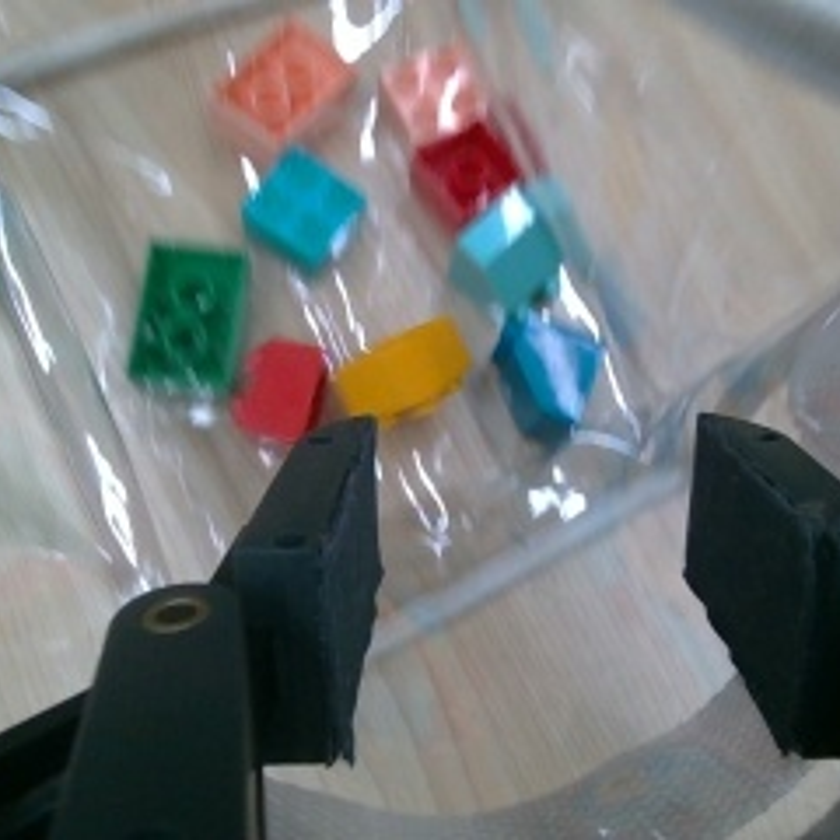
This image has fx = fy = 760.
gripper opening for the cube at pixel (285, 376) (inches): 0.9
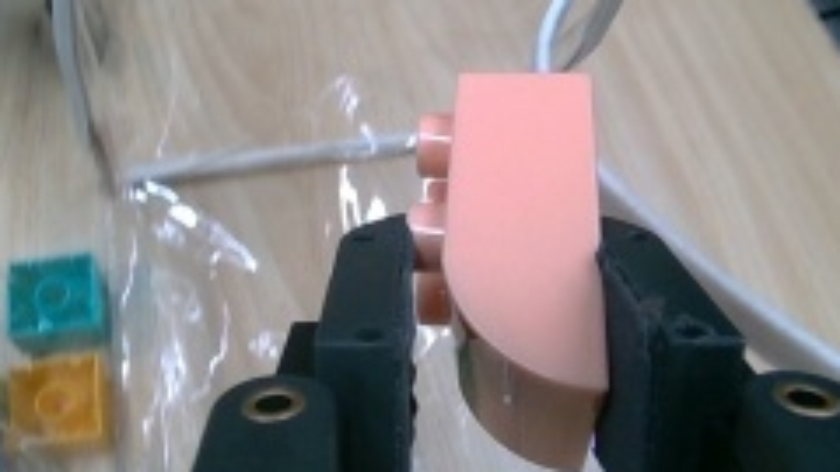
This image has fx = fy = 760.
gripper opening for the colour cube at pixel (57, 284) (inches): 1.4
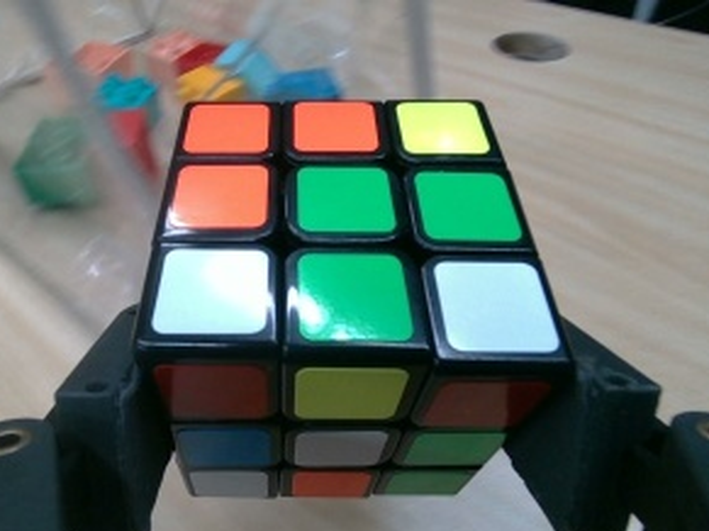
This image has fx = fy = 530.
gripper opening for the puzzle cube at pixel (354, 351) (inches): 2.2
